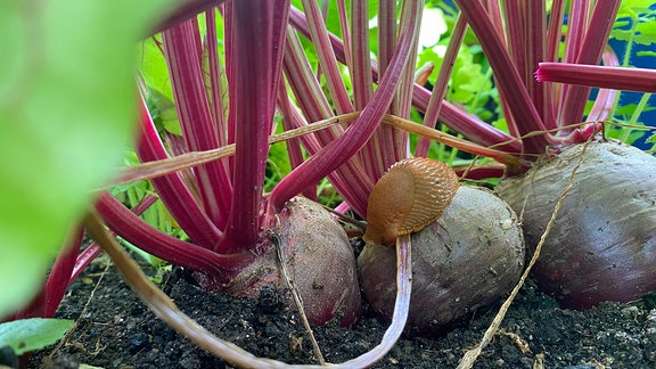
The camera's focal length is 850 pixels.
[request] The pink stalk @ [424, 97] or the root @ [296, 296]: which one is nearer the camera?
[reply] The root
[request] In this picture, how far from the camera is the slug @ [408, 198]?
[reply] Roughly 329 millimetres
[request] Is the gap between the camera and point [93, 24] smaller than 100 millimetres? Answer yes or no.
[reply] No
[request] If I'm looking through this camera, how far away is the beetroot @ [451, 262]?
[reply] Roughly 335 millimetres
